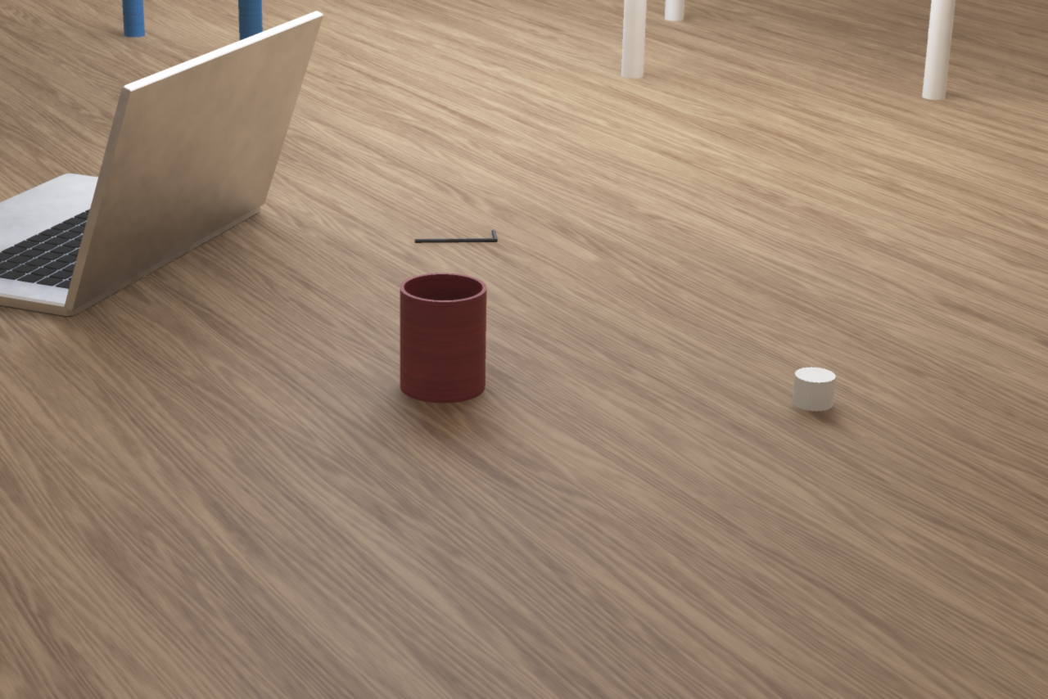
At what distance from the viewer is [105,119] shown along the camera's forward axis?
2155mm

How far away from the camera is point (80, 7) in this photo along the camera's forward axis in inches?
108.13

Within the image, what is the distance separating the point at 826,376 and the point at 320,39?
1.348 meters

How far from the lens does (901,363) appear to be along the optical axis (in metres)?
1.503

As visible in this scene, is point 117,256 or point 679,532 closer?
point 679,532

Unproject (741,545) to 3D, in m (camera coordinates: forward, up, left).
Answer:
(1.202, -0.125, -0.139)

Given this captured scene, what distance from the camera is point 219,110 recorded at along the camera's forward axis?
1631 mm

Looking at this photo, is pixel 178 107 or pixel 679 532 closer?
pixel 679 532

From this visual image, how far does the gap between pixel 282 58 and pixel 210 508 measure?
1.968 ft

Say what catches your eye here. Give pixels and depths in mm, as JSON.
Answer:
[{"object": "cap", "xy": [814, 389], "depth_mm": 1401}, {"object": "mug", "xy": [442, 337], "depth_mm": 1387}]

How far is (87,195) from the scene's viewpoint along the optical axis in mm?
1839

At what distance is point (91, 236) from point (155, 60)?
0.970 meters

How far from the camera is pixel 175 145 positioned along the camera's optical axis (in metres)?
1.583

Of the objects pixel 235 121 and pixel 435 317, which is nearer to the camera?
pixel 435 317

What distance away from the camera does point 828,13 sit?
9.276ft

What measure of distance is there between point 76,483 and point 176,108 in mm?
406

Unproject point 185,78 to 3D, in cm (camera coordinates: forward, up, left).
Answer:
(153.9, 22.1, 27.7)

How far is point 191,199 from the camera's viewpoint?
1.668 m
